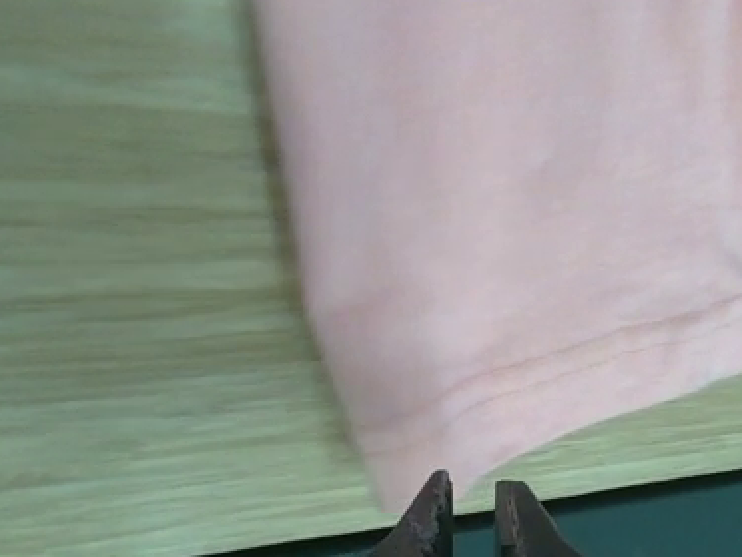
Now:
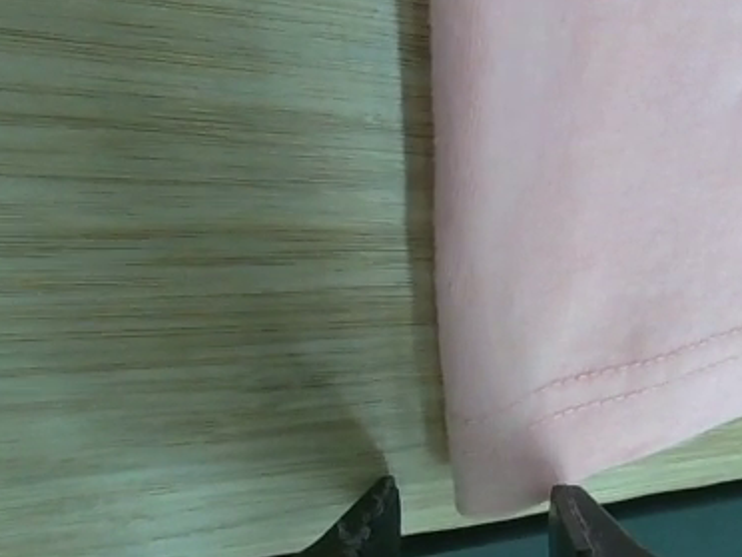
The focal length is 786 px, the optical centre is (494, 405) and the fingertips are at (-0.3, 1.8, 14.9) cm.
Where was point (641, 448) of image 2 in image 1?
[503, 453]
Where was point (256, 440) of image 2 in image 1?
[173, 456]
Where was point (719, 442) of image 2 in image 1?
[584, 455]
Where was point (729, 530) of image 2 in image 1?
[611, 534]
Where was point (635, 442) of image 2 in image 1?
[497, 447]
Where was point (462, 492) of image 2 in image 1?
[378, 494]
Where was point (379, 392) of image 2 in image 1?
[274, 415]
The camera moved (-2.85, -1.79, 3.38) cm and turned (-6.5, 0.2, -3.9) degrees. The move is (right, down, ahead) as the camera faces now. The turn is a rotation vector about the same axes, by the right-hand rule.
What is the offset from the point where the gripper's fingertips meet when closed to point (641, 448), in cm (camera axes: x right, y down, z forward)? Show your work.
Match in image 1: (503, 453)
Lens distortion: small
With the camera's turn undone = (503, 453) rotated by (6.5, -0.2, 3.9) degrees = (500, 364)
Disparity in x = 500 - 641 = -141 px
Pixels from centre = 500 - 494 = 6 px
Depth = (focal length · move right - pixels from centre · move ahead) / disparity = (786 · (-2.85) - 6 · 3.38) / (-141) = (-2240.1 - 20.28) / (-141) = -2260.38 / (-141) = 16.0 cm
Right of the camera = (x - centre x) · depth / focal length = (641 - 494) · 16.0 / 786 = 3.0 cm
Down from the camera = (y - centre y) · depth / focal length = (448 - 405) · 16.0 / 786 = 0.9 cm
Offset = (right, down, depth) - fingertips = (3.0, 0.9, 16.0) - (-0.3, 1.8, 14.9) = (3.3, -0.9, 1.1) cm
If I closed now, would that point be between the fingertips? maybe
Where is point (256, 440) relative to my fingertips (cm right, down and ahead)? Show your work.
Match in image 1: (173, 456)
Lens distortion: small
With the camera's turn undone = (173, 456) rotated by (6.5, -0.2, 3.9) degrees = (170, 345)
Disparity in y = 345 - 440 = -95 px
Pixels from centre = 345 - 405 = -60 px
Depth = (focal length · move down - pixels from centre · move ahead) / disparity = (786 · (-1.79) - (-60) · 3.38) / (-95) = (-1406.94 - (-202.8)) / (-95) = -1204.14 / (-95) = 12.7 cm
Right of the camera = (x - centre x) · depth / focal length = (256 - 494) · 12.7 / 786 = -3.8 cm
Down from the camera = (y - centre y) · depth / focal length = (440 - 405) · 12.7 / 786 = 0.6 cm
Offset = (right, down, depth) - fingertips = (-3.8, 0.6, 12.7) - (-0.3, 1.8, 14.9) = (-3.5, -1.2, -2.2) cm
If I closed now, would that point be between the fingertips? no
